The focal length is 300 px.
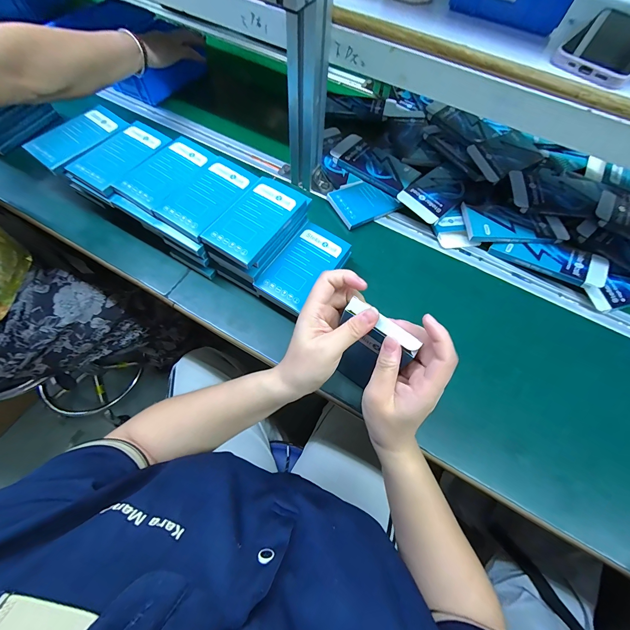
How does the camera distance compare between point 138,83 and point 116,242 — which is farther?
point 138,83

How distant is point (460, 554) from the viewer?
0.295 meters

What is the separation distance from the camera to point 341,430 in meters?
0.594

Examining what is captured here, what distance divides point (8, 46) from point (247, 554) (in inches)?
26.05

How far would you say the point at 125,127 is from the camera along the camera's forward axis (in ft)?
1.518

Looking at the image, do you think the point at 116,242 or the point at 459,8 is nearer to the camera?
the point at 459,8

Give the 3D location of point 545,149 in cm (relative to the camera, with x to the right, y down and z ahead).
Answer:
(44.4, -32.0, 57.3)

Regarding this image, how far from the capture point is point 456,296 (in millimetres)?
475

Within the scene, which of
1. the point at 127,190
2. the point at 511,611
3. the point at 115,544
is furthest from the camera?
the point at 511,611

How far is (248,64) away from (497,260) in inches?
29.87

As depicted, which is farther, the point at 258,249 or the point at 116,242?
the point at 116,242

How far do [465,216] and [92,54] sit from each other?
2.154ft

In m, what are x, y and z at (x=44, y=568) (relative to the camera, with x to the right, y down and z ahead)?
(-0.159, 0.149, 0.175)

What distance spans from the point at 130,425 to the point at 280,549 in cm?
22.7

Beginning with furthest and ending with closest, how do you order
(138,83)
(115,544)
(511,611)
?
(138,83), (511,611), (115,544)

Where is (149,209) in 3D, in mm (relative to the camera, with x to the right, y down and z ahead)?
(-223, -142, 399)

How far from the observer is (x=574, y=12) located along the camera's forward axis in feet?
1.152

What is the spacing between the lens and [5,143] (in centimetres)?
53.0

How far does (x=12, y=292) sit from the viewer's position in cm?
54.8

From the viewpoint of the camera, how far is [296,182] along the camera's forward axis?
0.534 meters

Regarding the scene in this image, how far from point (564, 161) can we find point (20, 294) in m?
1.043

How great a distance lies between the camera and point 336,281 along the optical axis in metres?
0.279

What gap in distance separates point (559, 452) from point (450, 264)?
29.4 centimetres
